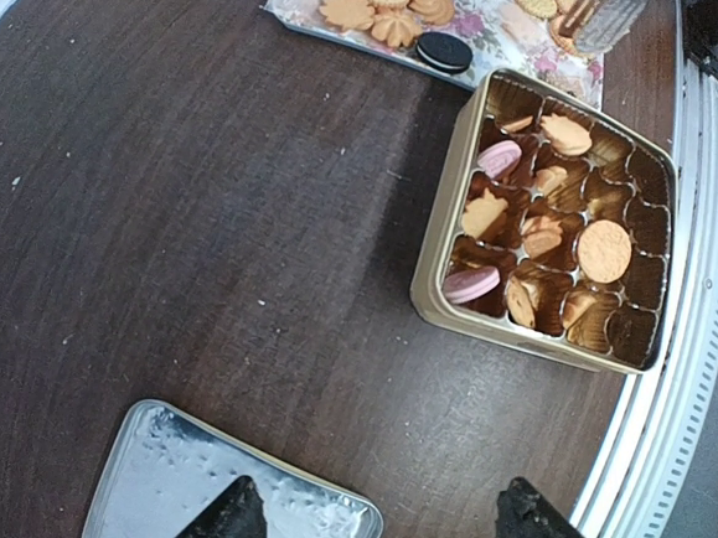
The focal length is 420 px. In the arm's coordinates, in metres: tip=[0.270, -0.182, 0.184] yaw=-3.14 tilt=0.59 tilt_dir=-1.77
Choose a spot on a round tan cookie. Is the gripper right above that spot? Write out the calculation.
Round tan cookie: at (604, 242)
Spot straight below the gripper: (344, 404)
Error right in the image ≈ 0.169 m
Error up in the image ≈ 0.106 m
Image right, in the arm's axes = (cos(yaw), sin(yaw)) = (cos(-3.14), sin(-3.14)) = (-1.000, -0.002)
Image up, in the arm's axes = (-sin(yaw), cos(yaw)) = (0.002, -1.000)
Move = error right × image right + error up × image up = 0.169 × (-1.000, -0.002) + 0.106 × (0.002, -1.000) = (-0.169, -0.106) m
Goal = tip + move = (0.270, -0.182) + (-0.169, -0.106) = (0.101, -0.288) m
Distance to move = √((-0.169)² + (-0.106)²) = 0.199 m
Lined up (within 0.02 m)? 0.199 ≥ 0.02, so no
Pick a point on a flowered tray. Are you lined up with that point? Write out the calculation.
Flowered tray: at (487, 13)
Spot straight below the gripper: (344, 404)
Error right in the image ≈ 0.122 m
Error up in the image ≈ 0.338 m
Image right, in the arm's axes = (cos(yaw), sin(yaw)) = (cos(-3.14), sin(-3.14)) = (-1.000, -0.002)
Image up, in the arm's axes = (-sin(yaw), cos(yaw)) = (0.002, -1.000)
Move = error right × image right + error up × image up = 0.122 × (-1.000, -0.002) + 0.338 × (0.002, -1.000) = (-0.121, -0.338) m
Goal = tip + move = (0.270, -0.182) + (-0.121, -0.338) = (0.149, -0.520) m
Distance to move = √((-0.121)² + (-0.338)²) = 0.359 m
Lined up (within 0.02 m)? 0.359 ≥ 0.02, so no
